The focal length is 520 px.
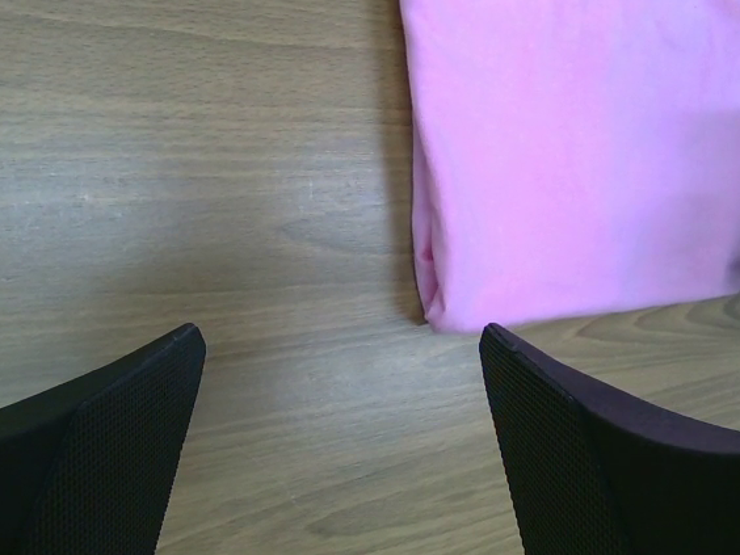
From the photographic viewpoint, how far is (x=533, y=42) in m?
0.250

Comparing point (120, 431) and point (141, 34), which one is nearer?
point (120, 431)

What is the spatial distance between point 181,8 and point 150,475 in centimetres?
17.7

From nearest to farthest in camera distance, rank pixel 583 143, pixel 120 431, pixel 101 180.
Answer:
1. pixel 120 431
2. pixel 101 180
3. pixel 583 143

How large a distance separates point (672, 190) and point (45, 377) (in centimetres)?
32.7

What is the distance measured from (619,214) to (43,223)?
27.4 centimetres

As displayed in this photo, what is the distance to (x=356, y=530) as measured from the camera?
242mm

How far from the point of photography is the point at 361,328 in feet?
0.781

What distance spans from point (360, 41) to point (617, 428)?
0.206 m

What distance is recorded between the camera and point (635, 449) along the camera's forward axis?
67mm

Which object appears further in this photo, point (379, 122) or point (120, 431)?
point (379, 122)

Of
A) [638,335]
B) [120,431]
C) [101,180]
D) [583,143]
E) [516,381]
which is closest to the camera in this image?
[120,431]

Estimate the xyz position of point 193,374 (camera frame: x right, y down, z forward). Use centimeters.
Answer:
(-4.9, 2.7, 14.1)

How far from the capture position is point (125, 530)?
0.331 feet

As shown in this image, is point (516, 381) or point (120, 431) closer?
point (120, 431)

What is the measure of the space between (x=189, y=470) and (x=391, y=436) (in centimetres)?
9.3

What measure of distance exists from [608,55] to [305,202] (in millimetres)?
182

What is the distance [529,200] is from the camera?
25.2 cm

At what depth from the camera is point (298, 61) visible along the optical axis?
0.722 ft

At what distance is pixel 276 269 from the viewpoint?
221 millimetres

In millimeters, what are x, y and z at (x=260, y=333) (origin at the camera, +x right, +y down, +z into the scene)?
(-47, 24, 220)

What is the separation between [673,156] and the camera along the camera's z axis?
29.6 cm

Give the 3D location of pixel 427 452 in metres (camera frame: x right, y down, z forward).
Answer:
(0.028, 0.086, 0.255)
